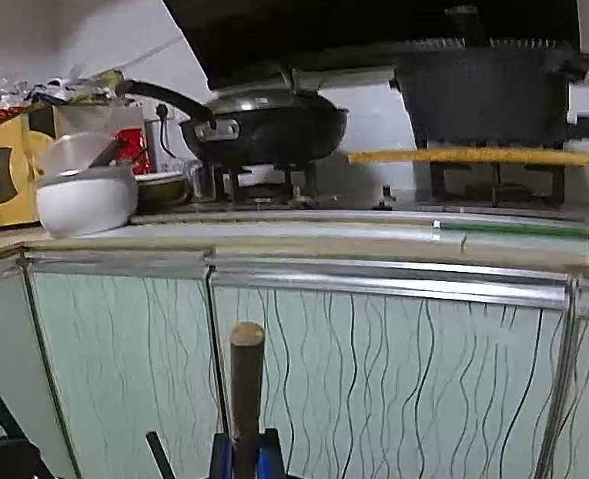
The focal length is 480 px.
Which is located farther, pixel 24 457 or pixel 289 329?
pixel 289 329

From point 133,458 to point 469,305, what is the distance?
0.666 m

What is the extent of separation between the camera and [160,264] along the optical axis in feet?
2.142

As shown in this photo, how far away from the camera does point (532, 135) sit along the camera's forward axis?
619 millimetres

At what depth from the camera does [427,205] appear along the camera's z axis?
0.657 meters

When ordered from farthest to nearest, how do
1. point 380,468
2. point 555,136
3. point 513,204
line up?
point 513,204 > point 555,136 > point 380,468

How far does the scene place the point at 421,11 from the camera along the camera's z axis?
875mm

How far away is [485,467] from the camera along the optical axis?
48.1cm

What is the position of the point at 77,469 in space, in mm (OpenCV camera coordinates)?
(-488, 506, 892)

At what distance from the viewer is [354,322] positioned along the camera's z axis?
1.758ft

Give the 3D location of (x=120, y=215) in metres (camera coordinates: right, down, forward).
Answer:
(-0.294, -0.049, 0.774)

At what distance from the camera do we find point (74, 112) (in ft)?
3.416

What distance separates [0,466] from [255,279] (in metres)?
0.455

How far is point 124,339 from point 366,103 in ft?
2.433

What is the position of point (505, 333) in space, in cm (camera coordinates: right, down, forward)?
(22.4, 8.8, 45.6)

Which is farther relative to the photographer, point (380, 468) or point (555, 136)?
point (555, 136)

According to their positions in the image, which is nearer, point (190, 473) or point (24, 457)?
point (24, 457)

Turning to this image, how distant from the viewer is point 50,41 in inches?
56.48

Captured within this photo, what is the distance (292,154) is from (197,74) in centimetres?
57.7

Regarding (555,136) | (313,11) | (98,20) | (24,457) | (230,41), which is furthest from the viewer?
(98,20)

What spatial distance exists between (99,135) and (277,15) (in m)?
0.489

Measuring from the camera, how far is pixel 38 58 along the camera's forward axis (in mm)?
1393

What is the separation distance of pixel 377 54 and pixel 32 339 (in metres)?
0.950
